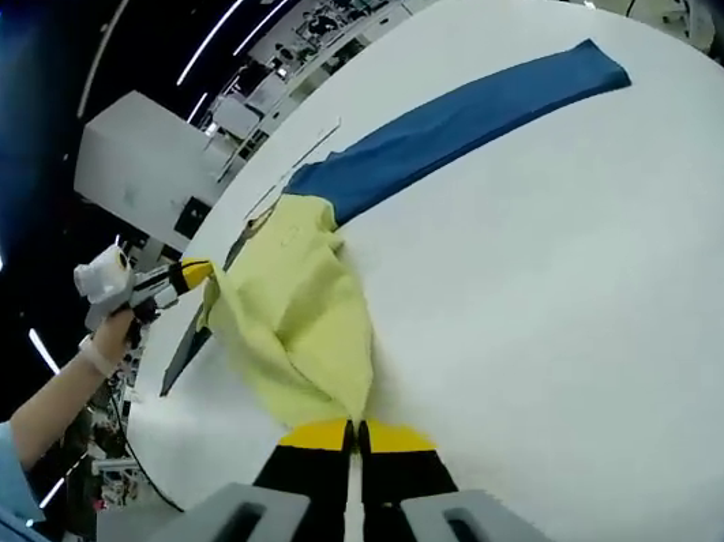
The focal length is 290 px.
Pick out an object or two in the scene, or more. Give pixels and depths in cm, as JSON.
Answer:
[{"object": "blue sleeve", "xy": [458, 112], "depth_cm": 21.4}, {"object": "yellow shirt", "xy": [295, 324], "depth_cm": 21.5}, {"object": "strip", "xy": [306, 154], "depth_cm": 46.8}]

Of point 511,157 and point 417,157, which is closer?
point 511,157

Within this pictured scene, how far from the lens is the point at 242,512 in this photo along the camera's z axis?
0.143 ft

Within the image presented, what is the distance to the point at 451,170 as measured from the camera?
0.619 feet

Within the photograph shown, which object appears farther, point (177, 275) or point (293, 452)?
point (177, 275)

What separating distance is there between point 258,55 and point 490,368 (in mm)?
7074

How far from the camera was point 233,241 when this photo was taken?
53.6cm

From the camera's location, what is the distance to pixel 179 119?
2.559 metres

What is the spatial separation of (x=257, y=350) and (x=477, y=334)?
0.169 m

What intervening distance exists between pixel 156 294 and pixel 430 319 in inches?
12.79

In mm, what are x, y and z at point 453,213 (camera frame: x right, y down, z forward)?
(56, -36, 169)

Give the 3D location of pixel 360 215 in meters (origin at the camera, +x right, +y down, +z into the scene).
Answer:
(-0.001, -0.047, 0.242)

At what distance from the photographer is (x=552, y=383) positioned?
0.088 m

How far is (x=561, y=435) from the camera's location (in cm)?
7.5

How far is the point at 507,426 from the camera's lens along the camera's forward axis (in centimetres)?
9.1

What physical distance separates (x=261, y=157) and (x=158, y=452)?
0.894m

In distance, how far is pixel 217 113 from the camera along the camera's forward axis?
1.978m

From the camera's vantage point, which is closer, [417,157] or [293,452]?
[293,452]
